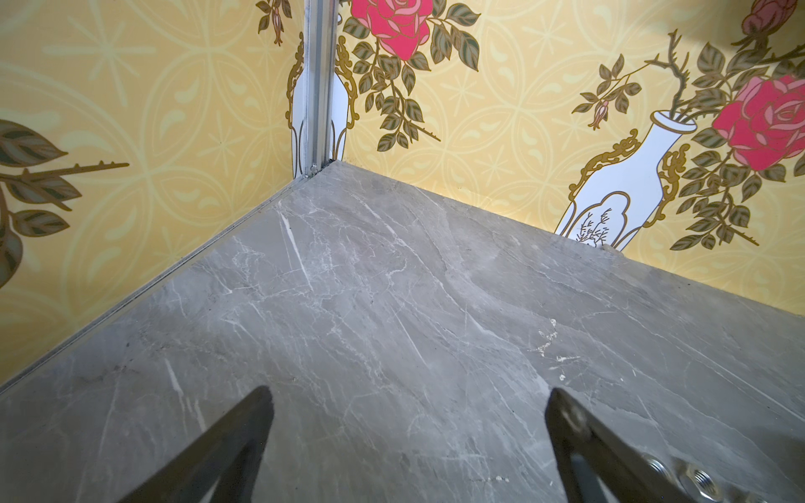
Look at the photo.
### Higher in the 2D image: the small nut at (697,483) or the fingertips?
The fingertips.

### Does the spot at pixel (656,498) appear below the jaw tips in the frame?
Yes.

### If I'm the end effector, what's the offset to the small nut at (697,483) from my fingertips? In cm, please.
Right by 22.0 centimetres; down by 15.7 centimetres; forward by 4.9 centimetres.

